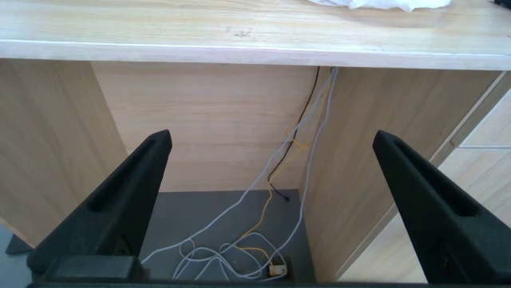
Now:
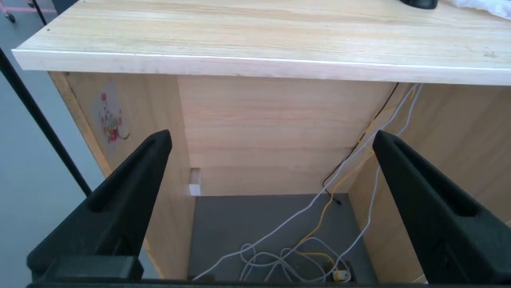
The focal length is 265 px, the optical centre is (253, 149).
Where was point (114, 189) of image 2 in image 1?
on the gripper
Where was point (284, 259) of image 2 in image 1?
[222, 254]
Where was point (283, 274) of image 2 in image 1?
[219, 268]
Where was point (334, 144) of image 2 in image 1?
[270, 139]
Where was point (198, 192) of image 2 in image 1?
hidden
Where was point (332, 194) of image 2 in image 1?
[281, 190]
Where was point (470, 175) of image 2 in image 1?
[368, 167]
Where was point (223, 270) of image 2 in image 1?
[160, 263]
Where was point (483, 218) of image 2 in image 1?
on the gripper
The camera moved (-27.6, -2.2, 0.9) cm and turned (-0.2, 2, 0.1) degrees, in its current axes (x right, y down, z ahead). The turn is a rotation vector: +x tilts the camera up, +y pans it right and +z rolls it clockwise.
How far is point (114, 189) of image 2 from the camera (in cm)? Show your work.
Match in image 1: it moves with the camera, so can't triangulate
Depth ≈ 9.2 cm
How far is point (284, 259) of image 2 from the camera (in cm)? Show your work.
Match in image 1: (222, 254)
Lens distortion: small
With the camera's turn undone = (222, 254) rotated by (0.2, -2, -0.1) degrees = (213, 253)
Disparity in x = 213 - 284 = -71 px
Pixels from centre = 213 - 253 = -40 px
Depth = (focal length · move right - pixels from centre · move ahead) / disparity = (265 · (-27.6) - (-40) · 0.9) / (-71) = (-7314 - (-36)) / (-71) = -7278 / (-71) = 102.5 cm
